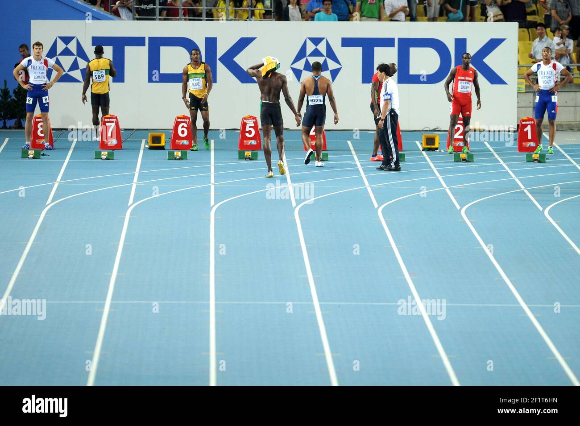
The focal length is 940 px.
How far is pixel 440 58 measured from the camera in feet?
72.2

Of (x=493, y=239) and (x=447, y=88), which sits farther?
(x=447, y=88)

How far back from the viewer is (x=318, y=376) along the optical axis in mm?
7289

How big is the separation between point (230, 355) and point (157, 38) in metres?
15.2

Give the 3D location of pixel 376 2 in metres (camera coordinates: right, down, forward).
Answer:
(2.17, -5.27, 23.33)

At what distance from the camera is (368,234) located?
37.4ft

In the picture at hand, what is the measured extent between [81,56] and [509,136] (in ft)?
33.1

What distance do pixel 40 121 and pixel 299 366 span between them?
488 inches

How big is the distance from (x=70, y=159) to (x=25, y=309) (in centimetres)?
892

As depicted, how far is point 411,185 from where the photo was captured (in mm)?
14742

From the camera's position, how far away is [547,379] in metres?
7.26

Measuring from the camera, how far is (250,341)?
26.3 feet

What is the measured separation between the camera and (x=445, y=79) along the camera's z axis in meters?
22.0

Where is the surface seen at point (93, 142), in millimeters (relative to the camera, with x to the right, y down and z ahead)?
(-4207, -1499, 20016)

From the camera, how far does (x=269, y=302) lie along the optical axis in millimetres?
9000

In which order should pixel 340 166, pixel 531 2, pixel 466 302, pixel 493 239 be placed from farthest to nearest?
pixel 531 2
pixel 340 166
pixel 493 239
pixel 466 302

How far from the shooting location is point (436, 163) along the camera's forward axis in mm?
17328

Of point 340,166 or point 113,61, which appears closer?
point 340,166

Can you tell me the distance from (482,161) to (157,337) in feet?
36.5

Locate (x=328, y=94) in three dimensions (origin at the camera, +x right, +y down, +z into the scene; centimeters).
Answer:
(68, -211, 1661)

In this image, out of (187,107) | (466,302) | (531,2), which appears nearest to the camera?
(466,302)

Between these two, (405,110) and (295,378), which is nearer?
(295,378)
